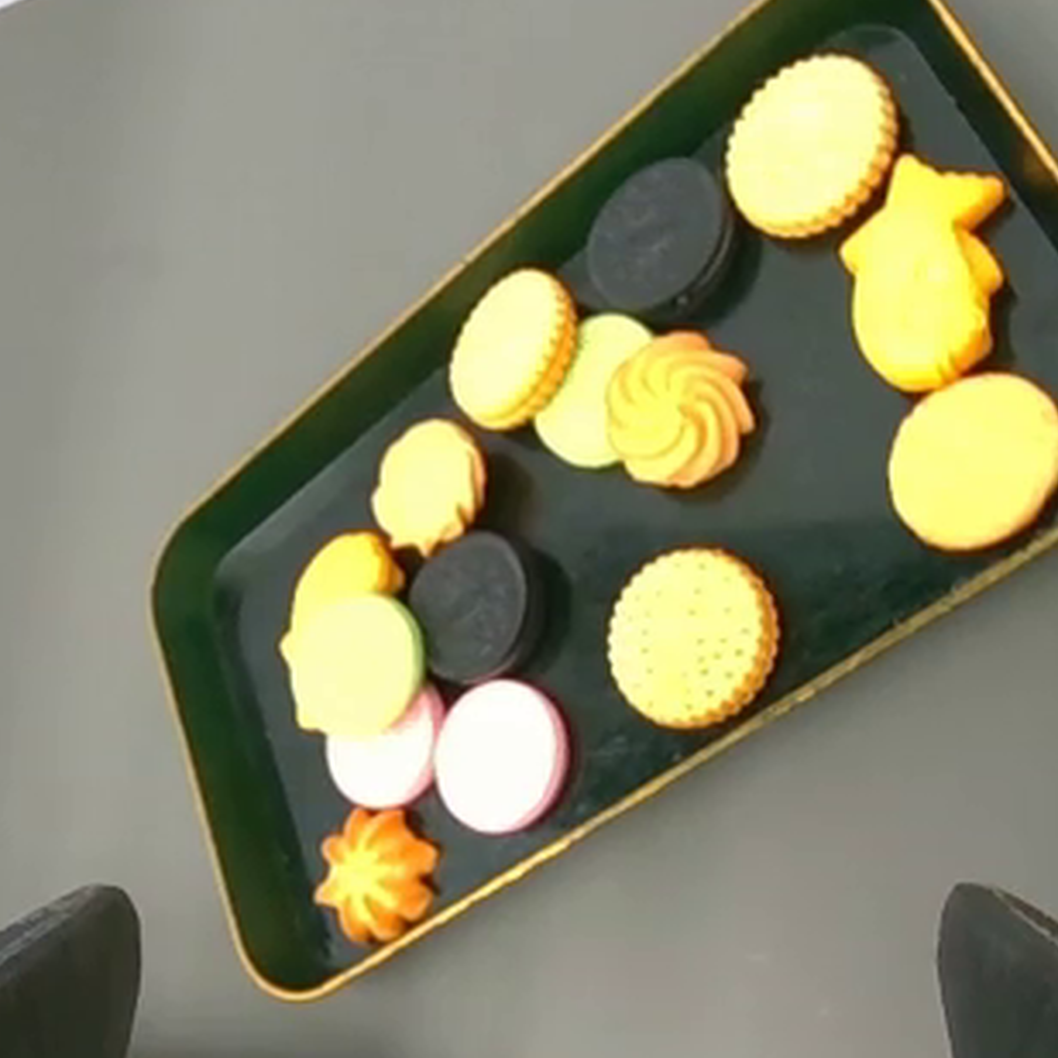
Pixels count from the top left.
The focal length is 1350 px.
[request] Find the true width of the orange cookie at pixel x=427, y=496. Use millimeters.
[reply] 39 mm
[request] how long is the black tray
Use millimeters.
[reply] 312 mm
[request] Depth reading at the orange cookie at pixel x=427, y=496, in millimeters?
[reply] 411 mm
[request] Could you work out the distance between the black tray at pixel x=802, y=506 and the orange cookie at pixel x=427, y=496, in millimeters?
[reply] 118 mm
[request] If I'm looking through this camera, how far away is the dark round cookie at pixel x=664, y=231, in millimeters?
[reply] 381 mm
[request] Let's figure out how wide the dark round cookie at pixel x=664, y=231 is. Use millimeters.
[reply] 45 mm
